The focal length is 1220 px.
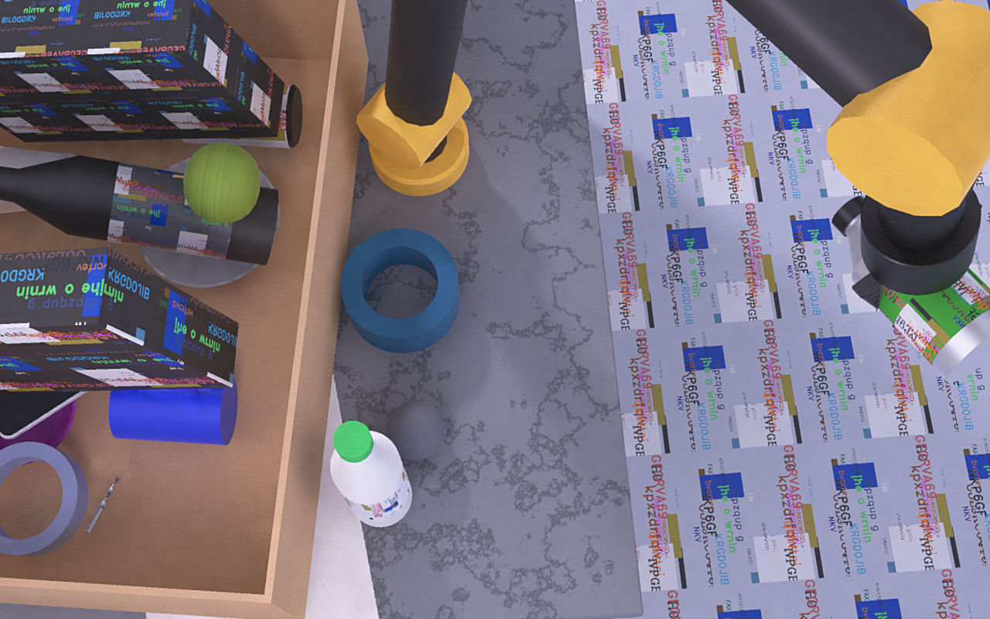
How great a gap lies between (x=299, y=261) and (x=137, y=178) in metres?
0.190

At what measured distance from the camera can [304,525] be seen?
43.32 inches

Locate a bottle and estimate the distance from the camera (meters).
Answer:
(370, 474), 1.002 meters

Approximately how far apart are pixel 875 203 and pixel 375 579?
598 millimetres

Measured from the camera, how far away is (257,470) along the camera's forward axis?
117.6cm

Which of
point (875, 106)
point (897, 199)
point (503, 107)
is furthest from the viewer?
point (503, 107)

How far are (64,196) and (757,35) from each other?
58.36 inches

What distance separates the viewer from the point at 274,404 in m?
1.198

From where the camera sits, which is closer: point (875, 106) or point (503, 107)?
point (875, 106)

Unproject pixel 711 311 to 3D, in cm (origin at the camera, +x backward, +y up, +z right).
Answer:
(-205.9, -0.3, 36.6)

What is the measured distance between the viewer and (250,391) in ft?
3.944

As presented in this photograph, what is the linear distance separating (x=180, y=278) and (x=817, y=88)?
1.380 meters

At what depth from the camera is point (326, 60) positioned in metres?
1.327

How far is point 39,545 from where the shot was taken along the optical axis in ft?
3.605

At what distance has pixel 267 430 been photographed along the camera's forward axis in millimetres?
1189

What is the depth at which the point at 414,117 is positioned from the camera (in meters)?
1.148

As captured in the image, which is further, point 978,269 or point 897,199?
point 978,269

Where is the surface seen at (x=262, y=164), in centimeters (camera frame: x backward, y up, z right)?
(-128.6, 15.3, -24.6)
